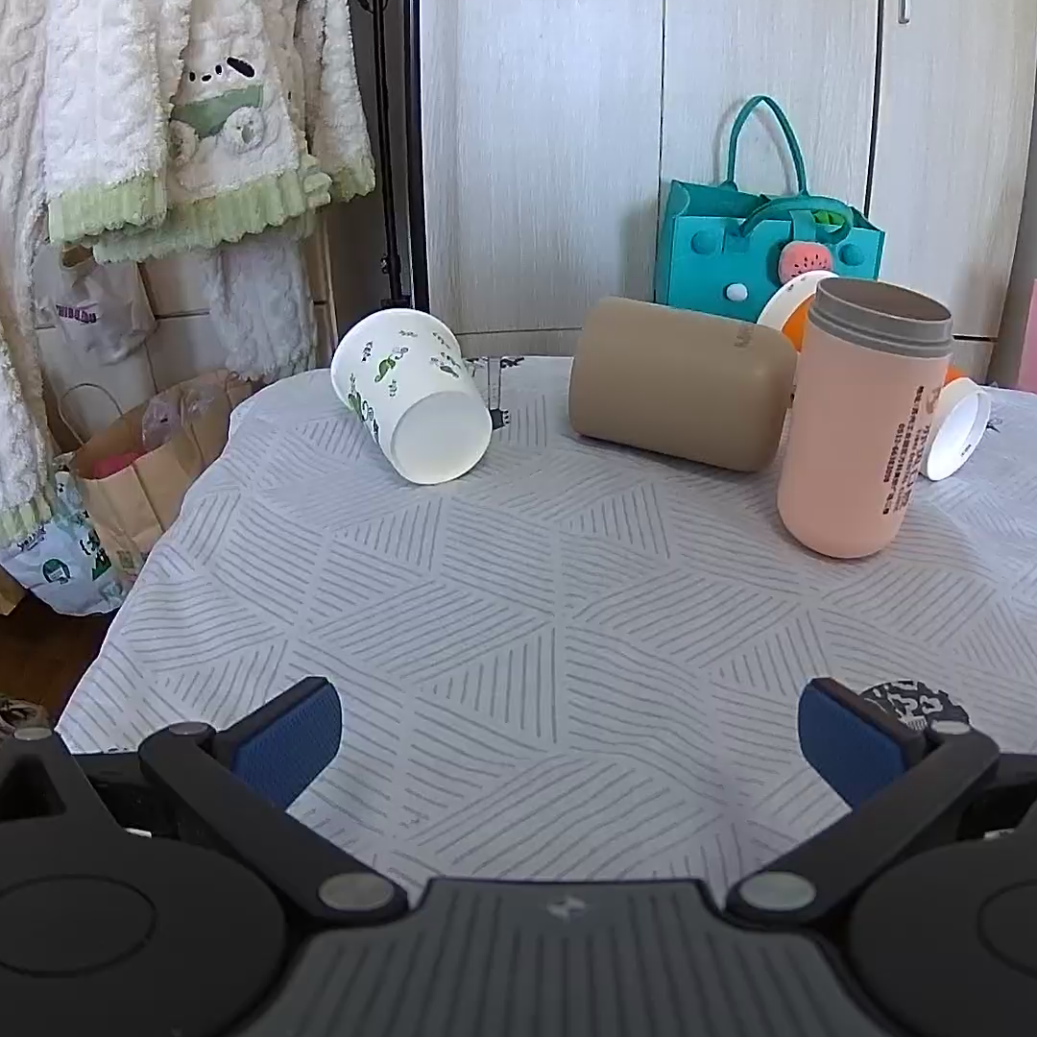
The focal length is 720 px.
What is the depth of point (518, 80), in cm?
87.8
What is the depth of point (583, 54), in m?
0.865
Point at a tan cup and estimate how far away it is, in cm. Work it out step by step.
Location: (688, 385)
Edge pixels: (665, 453), (697, 313)
Apparent size = √((697 − 665)² + (453 − 313)²) = 144 px
Actual size ≈ 7.3 cm
Depth = focal length × actual size ÷ apparent size = 720 × 7.3 ÷ 144 = 36.5 cm
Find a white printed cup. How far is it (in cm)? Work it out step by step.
Location: (400, 373)
Edge pixels: (369, 431), (462, 358)
Apparent size = √((462 − 369)² + (431 − 358)²) = 118 px
Actual size ≈ 5.9 cm
Depth = focal length × actual size ÷ apparent size = 720 × 5.9 ÷ 118 = 36.0 cm
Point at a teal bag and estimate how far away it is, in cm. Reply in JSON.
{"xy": [721, 238], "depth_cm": 84.0}
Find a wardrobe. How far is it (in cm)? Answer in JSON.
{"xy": [592, 60], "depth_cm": 87.1}
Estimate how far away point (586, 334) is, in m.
0.349
